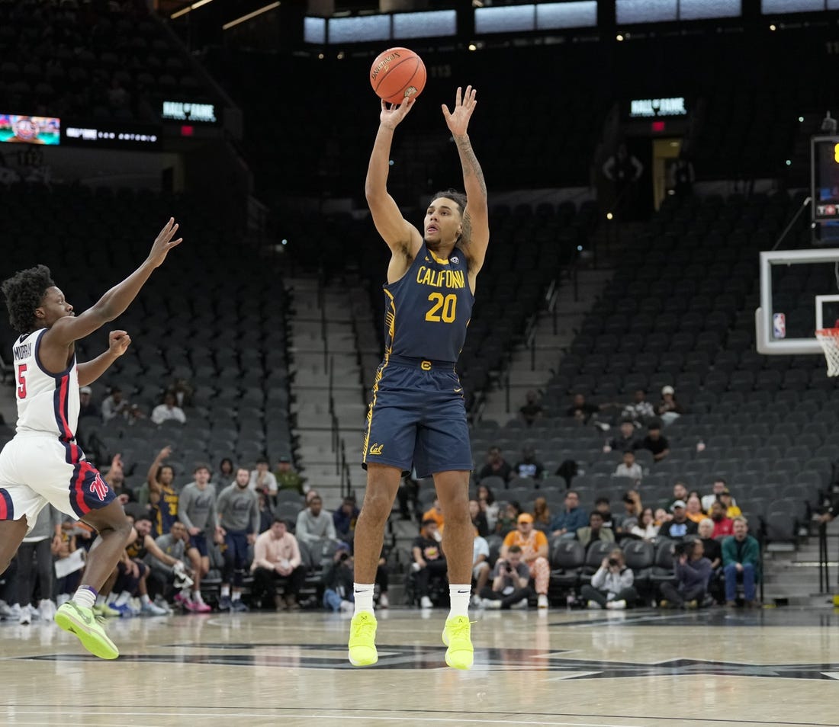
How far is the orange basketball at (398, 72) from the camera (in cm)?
694.9
